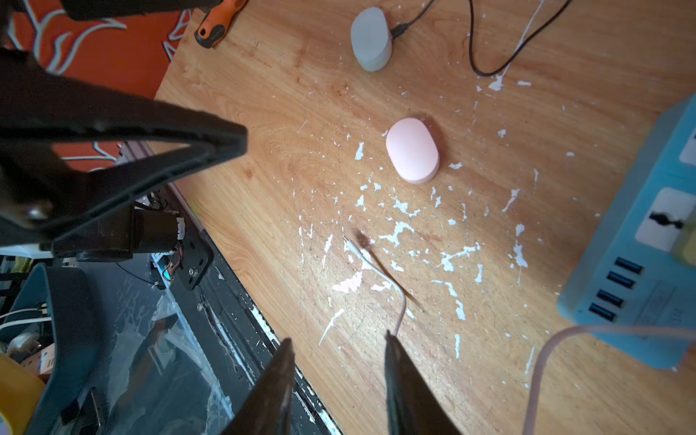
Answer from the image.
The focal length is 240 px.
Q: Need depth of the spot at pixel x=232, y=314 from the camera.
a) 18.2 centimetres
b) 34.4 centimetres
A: b
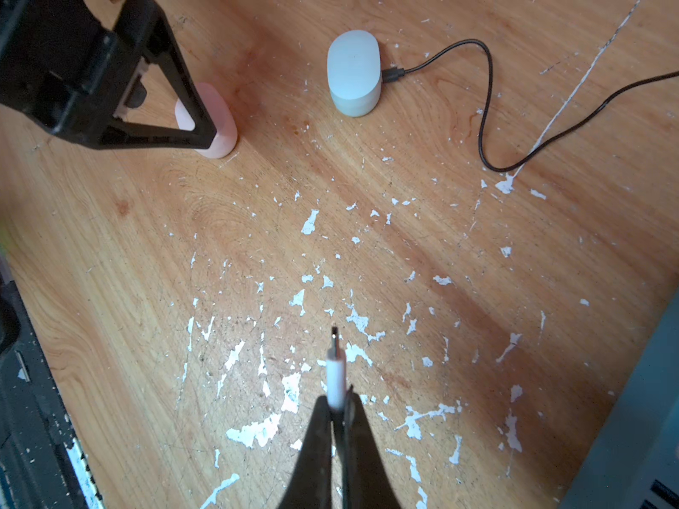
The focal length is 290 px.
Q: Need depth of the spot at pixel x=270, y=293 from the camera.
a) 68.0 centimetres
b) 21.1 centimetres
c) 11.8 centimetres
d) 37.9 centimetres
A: b
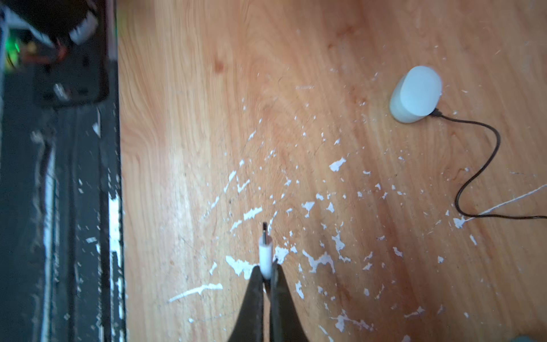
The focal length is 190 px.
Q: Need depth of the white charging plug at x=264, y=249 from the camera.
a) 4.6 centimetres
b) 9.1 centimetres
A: b
